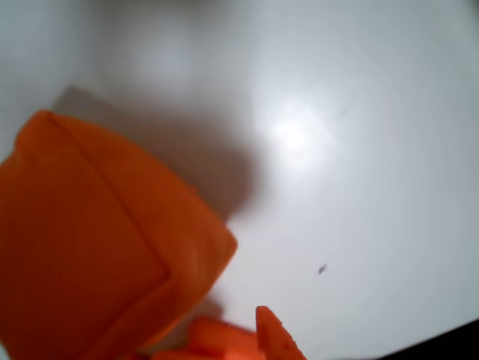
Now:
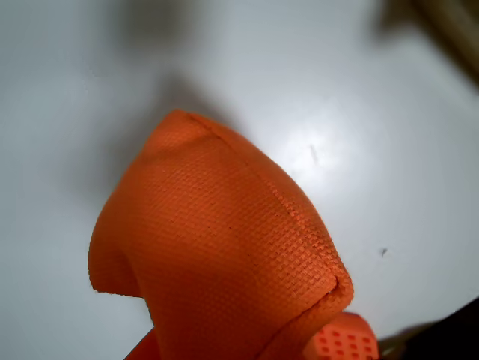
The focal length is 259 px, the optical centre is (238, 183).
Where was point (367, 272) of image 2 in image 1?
[318, 289]
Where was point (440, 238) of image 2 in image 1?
[424, 265]
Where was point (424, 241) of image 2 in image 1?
[403, 265]
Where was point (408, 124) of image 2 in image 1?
[441, 90]
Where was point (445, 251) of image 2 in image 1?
[424, 282]
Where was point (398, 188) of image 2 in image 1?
[392, 189]
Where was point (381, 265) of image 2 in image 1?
[338, 284]
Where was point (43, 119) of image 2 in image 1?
out of view
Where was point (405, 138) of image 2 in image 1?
[429, 113]
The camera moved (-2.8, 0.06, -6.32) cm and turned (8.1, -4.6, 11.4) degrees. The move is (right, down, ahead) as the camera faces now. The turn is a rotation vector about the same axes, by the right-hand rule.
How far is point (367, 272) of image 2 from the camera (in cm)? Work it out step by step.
In image 1: (318, 289)
Lens distortion: small
Corrected for the turn = (318, 289) rotated by (-8.1, 4.6, -11.4) degrees = (373, 316)
Parallax in y = 316 - 272 = 44 px
Pixels from centre = 316 - 183 = 133 px
Depth = (focal length × move down - pixels from centre × move ahead) / parallax = (259 × 0.06 - 133 × (-6.32)) / 44 = (15.54 - (-840.56)) / 44 = 856.1 / 44 = 19.5 cm
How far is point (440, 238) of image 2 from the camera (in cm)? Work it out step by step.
In image 1: (424, 265)
Lens distortion: small
Corrected for the turn = (424, 265) rotated by (-8.1, 4.6, -11.4) degrees = (486, 268)
Parallax in x = 486 - 440 = 46 px
Pixels from centre = 486 - 238 = 248 px
Depth = (focal length × move right - pixels from centre × move ahead) / parallax = (259 × (-2.8) - 248 × (-6.32)) / 46 = (-725.2 - (-1567.36)) / 46 = 842.16 / 46 = 18.3 cm
